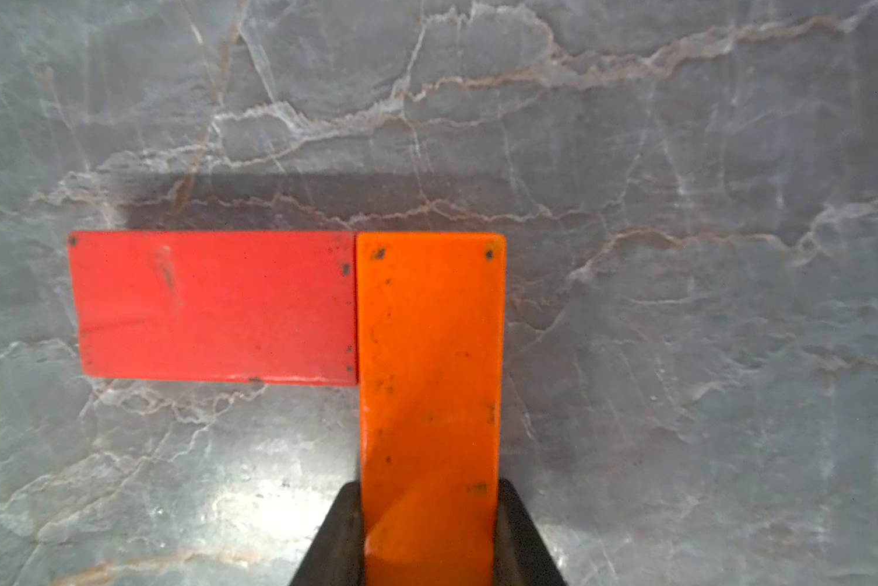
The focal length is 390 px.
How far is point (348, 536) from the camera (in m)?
0.077
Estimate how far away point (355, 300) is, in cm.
7.9
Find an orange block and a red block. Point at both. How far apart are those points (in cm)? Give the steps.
Orange block: pixel (429, 278), depth ≈ 7.7 cm
Red block: pixel (200, 307), depth ≈ 8.1 cm
Difference in the image plane ≈ 4.8 cm
Depth difference = 8.1 - 7.7 = 0.4 cm
Straight-line distance = √(difference in the image plane² + depth difference²) = √(4.8² + 0.4²) = 4.8 cm
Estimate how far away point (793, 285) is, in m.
0.090
